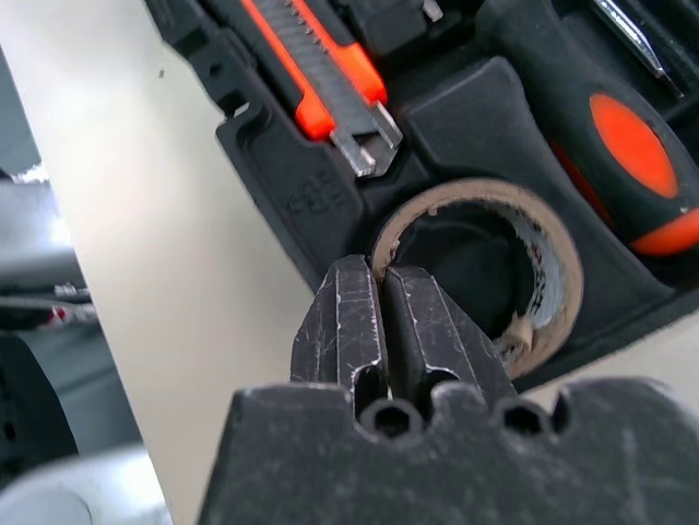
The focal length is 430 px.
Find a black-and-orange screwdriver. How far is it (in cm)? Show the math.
Location: (623, 155)
Edge pixels: (554, 151), (634, 89)
Span in pixels = √((634 − 554)² + (151 − 89)²) = 101 px
Physical span ≈ 2.7 cm
Depth = focal length × physical span ÷ span in pixels = 430 × 2.7 ÷ 101 = 11.5 cm
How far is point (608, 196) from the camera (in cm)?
11.8
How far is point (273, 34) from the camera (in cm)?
14.2
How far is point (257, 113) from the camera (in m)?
0.13
